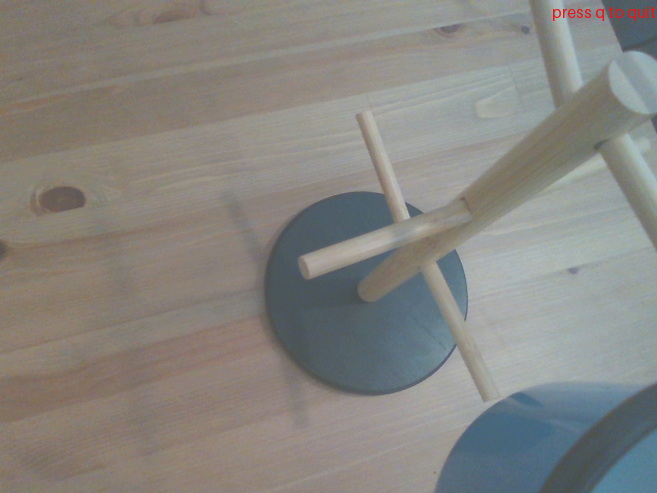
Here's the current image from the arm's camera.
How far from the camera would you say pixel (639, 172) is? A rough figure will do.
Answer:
7 inches
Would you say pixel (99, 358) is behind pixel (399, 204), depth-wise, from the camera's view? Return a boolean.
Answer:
true
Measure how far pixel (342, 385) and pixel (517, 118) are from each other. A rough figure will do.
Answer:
11 inches
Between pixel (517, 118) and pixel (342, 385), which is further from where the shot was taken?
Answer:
pixel (517, 118)
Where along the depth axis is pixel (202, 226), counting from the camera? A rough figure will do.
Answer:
19 inches
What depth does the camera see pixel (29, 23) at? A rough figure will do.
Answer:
19 inches
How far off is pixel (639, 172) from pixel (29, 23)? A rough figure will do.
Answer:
19 inches
